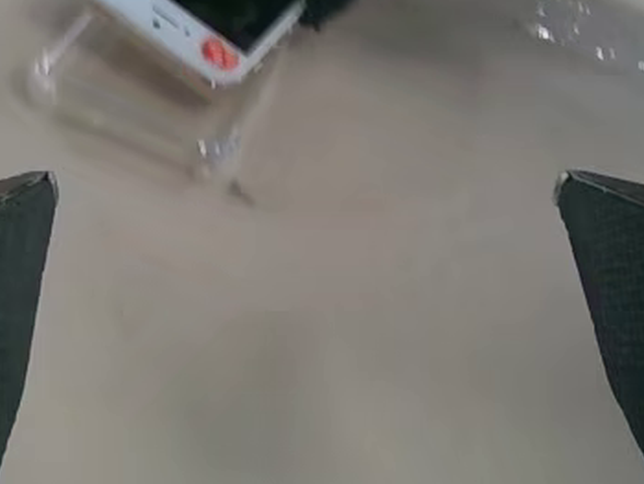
depth to point x=251, y=446 = 0.13 m
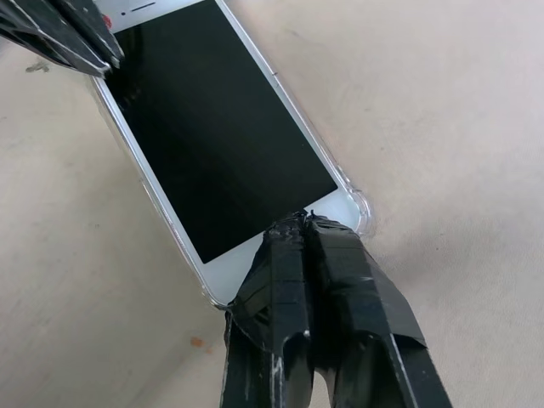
depth to point x=427, y=199 = 0.12 m
